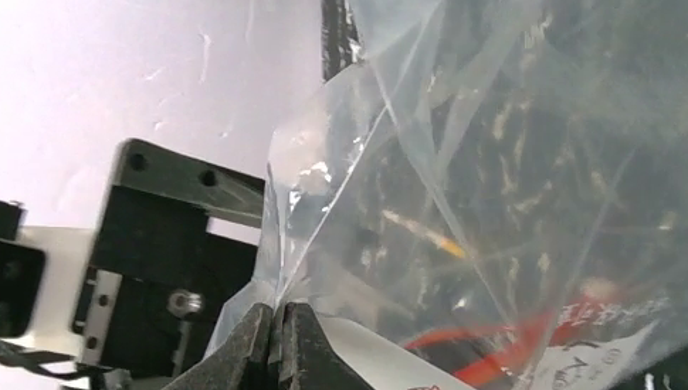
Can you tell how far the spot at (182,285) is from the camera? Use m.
About 0.277 meters
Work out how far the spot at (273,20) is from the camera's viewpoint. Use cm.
About 78.9 centimeters
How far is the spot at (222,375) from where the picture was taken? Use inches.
About 3.7 inches
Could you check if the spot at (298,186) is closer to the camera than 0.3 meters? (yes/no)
Yes
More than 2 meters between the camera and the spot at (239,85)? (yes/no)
No
